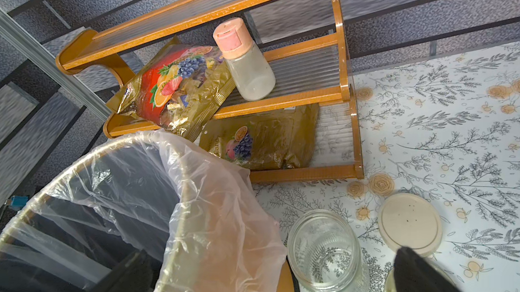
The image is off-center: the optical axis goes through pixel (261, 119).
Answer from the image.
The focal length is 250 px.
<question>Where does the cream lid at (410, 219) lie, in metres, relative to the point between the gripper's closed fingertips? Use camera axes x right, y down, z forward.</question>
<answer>(0.196, 0.078, 0.252)</answer>
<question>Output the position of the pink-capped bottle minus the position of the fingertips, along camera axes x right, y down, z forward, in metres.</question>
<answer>(-0.026, -0.118, 0.285)</answer>
